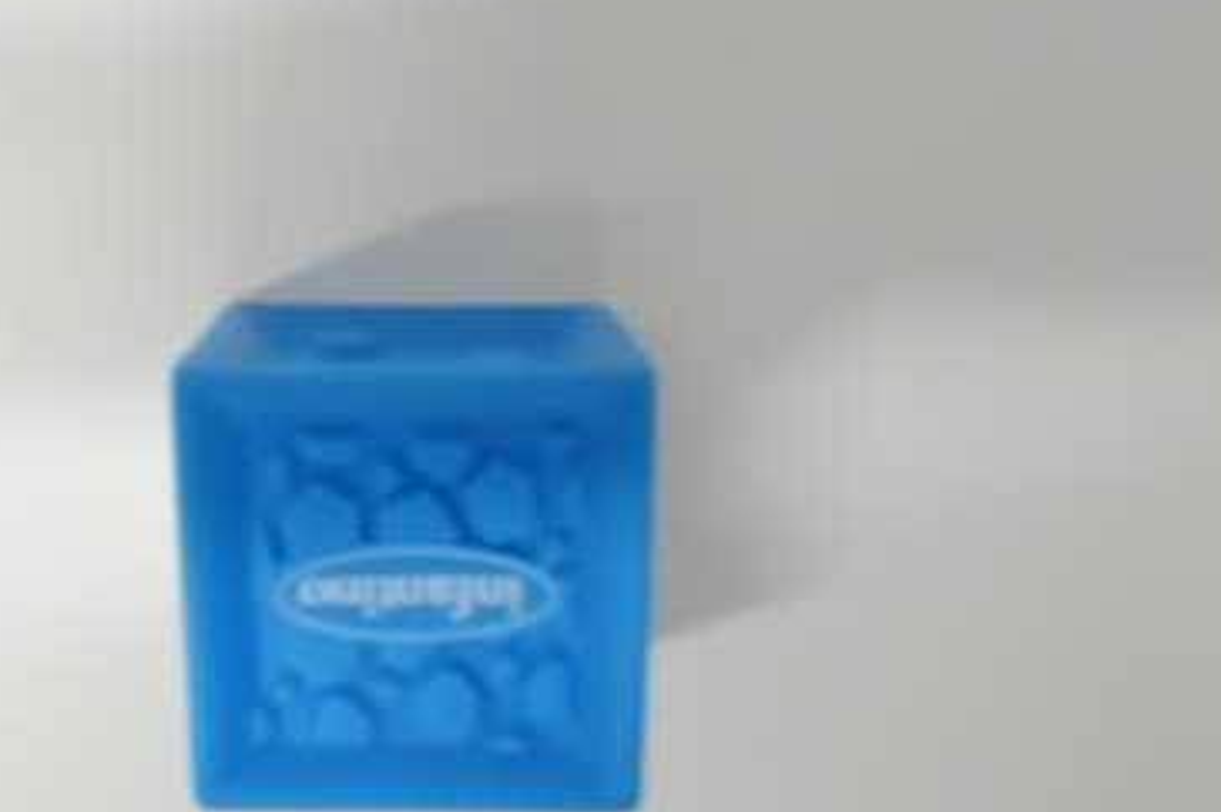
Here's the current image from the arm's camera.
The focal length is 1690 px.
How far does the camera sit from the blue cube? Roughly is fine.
Around 19 cm.
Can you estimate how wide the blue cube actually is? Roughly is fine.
Around 5 cm.
